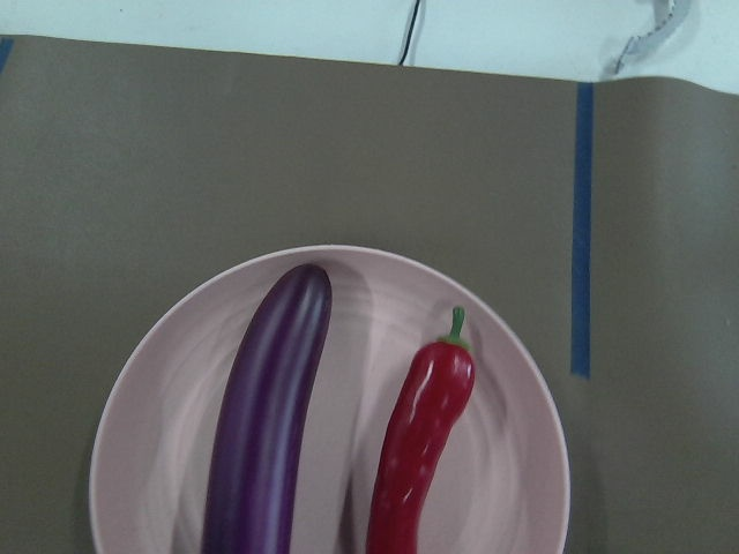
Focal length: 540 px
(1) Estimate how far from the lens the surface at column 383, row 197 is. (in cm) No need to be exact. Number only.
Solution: 33
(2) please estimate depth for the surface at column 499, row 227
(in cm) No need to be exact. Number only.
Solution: 32
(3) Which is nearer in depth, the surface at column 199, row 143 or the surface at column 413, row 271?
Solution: surface at column 413, row 271
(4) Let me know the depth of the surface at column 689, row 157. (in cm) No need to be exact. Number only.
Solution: 33
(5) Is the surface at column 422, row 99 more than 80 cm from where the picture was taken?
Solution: no
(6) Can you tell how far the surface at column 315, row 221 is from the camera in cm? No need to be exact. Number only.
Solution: 33
